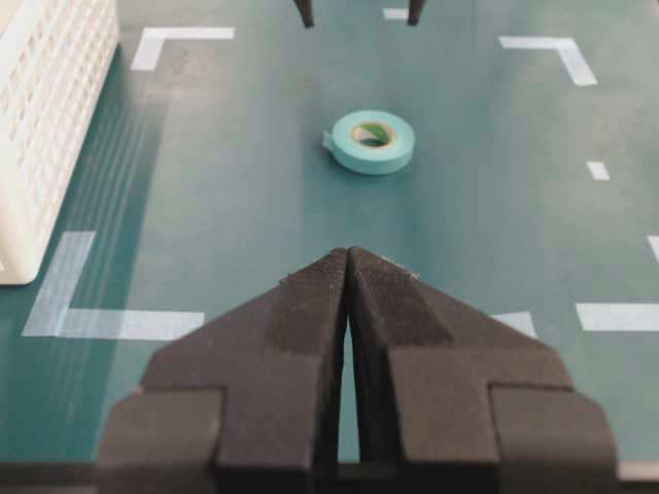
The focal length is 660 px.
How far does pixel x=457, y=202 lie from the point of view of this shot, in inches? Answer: Around 16 in.
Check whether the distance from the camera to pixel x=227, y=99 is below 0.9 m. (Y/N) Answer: Y.
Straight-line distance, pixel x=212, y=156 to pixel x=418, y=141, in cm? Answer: Around 14 cm.
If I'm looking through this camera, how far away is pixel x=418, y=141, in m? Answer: Around 0.44 m.
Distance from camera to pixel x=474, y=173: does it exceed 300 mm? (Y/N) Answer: Y.
